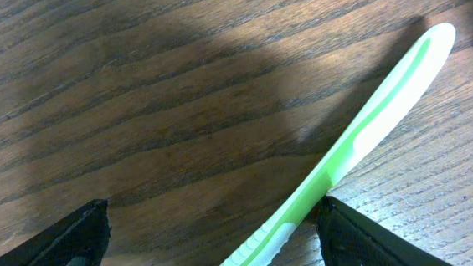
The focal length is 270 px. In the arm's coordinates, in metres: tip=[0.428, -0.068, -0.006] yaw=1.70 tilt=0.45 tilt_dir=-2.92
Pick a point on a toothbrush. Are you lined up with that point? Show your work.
Toothbrush: at (394, 98)
Going straight down, the gripper lands at: (206, 206)
Error right in the image ≈ 0.064 m
Error up in the image ≈ 0.040 m
Image right, in the arm's axes = (cos(yaw), sin(yaw)) = (cos(1.70), sin(1.70)) = (-0.129, 0.992)
Image up, in the arm's axes = (-sin(yaw), cos(yaw)) = (-0.992, -0.129)
Move = error right * image right + error up * image up = 0.064 * (-0.129, 0.992) + 0.040 * (-0.992, -0.129) = (-0.048, 0.058) m
New position = tip + move = (0.428, -0.068) + (-0.048, 0.058) = (0.380, -0.010) m
Distance to move = sqrt((-0.048)^2 + 0.058^2) = 0.075 m
Lined up (within 0.02 m)? 0.075 >= 0.02, so no
